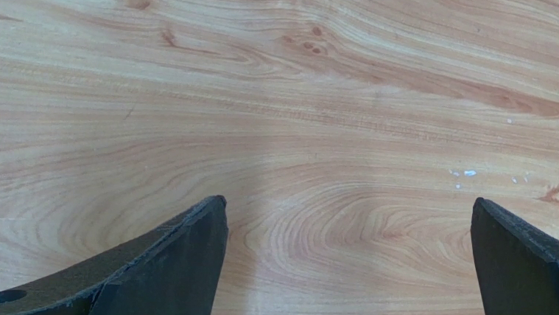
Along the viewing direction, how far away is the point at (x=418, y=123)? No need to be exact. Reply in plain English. Depth: 274 millimetres.
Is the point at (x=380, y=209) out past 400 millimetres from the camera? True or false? false
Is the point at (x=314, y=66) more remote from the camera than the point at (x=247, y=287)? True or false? true
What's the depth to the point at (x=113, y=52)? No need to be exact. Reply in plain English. It's about 222 millimetres away.
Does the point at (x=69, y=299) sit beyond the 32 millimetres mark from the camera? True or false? true
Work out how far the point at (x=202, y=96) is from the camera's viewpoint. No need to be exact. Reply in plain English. The depth is 232 millimetres.
